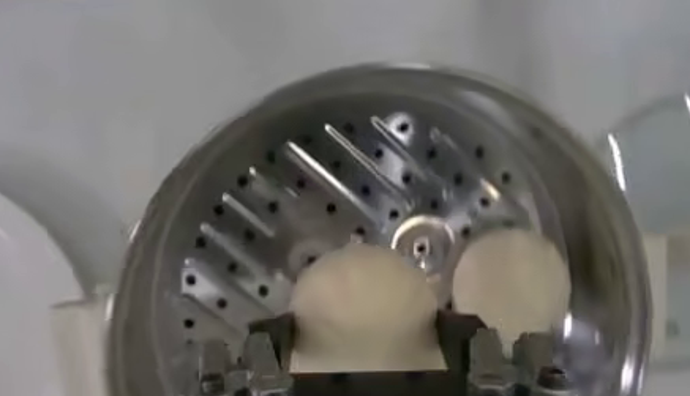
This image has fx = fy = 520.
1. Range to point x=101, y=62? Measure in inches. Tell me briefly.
Roughly 17.3 inches.
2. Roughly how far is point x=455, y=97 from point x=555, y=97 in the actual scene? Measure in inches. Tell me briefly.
Around 9.2 inches, point to point.
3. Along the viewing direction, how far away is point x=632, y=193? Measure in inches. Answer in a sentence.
The camera is 20.6 inches from point x=632, y=193.
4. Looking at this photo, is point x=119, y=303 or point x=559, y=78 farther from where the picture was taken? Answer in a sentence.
I think point x=559, y=78.
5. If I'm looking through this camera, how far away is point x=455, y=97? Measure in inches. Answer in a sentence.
The camera is 12.3 inches from point x=455, y=97.
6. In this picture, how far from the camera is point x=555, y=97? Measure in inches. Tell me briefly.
Depth: 19.7 inches.
